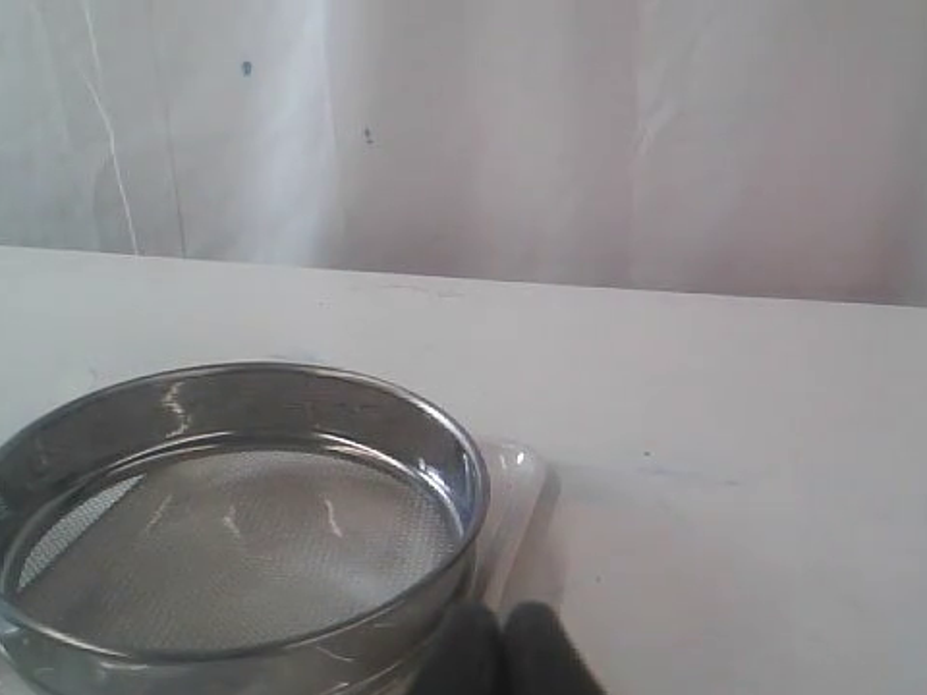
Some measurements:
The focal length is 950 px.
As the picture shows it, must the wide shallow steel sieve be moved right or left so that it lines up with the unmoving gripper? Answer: right
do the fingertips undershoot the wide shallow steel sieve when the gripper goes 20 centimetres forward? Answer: yes
